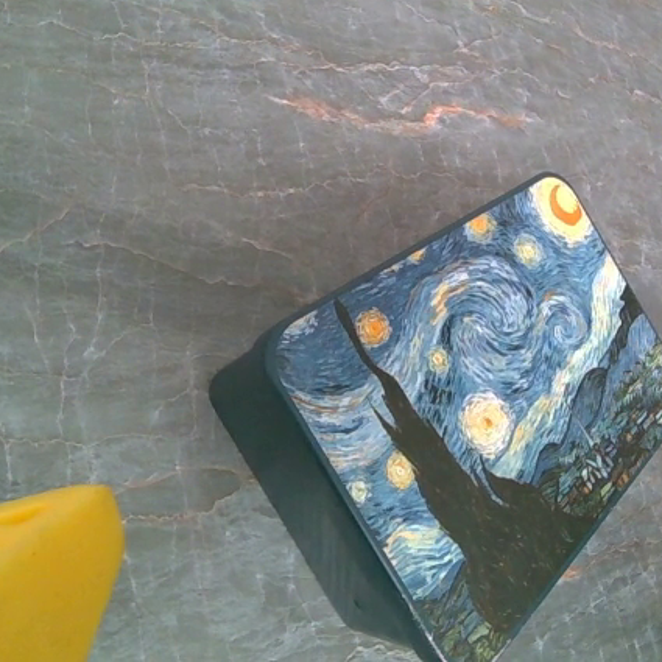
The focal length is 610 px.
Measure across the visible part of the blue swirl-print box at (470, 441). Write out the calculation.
True size: about 18.0 cm
Edge pixels: (299, 544), (653, 332)
Size in the image = sqrt((653 - 299)^2 + (544 - 332)^2) = 413 px
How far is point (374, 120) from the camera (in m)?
0.333
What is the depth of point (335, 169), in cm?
31.0
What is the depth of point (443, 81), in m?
0.371
